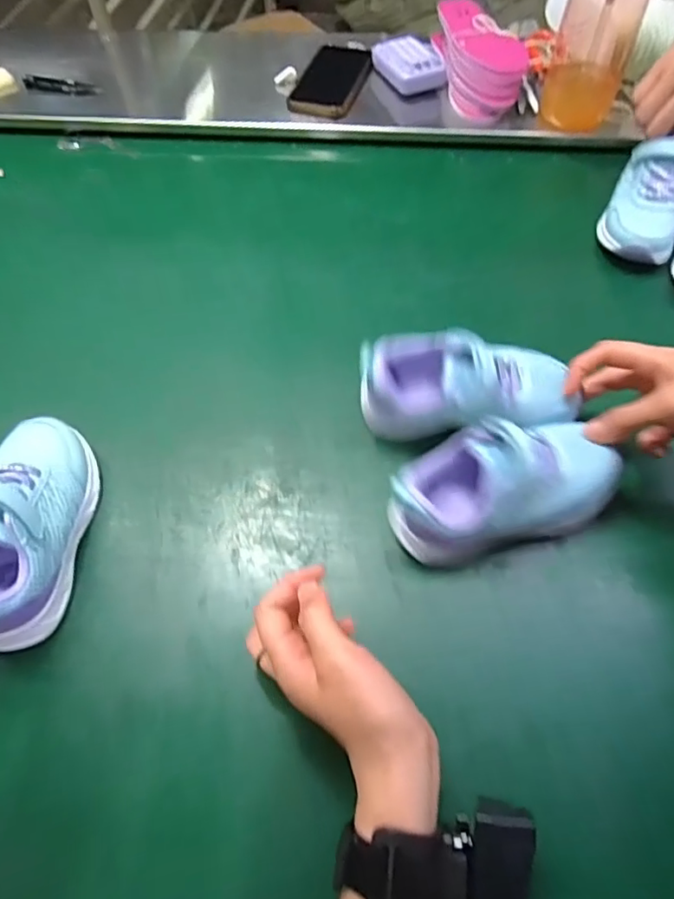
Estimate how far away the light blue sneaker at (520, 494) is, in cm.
37.9
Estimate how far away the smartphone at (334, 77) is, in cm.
69.6
